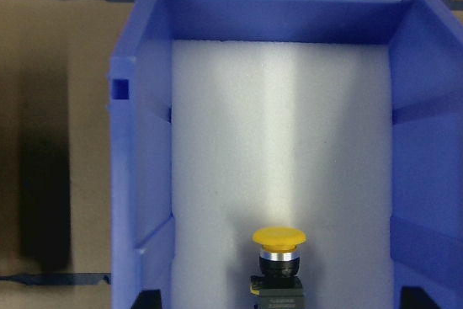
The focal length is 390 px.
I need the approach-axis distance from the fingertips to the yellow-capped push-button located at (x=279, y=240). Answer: About 11.4 centimetres.
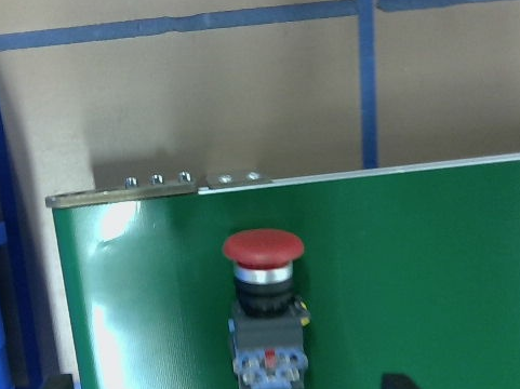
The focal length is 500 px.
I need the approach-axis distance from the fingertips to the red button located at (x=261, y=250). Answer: About 9.6 centimetres.
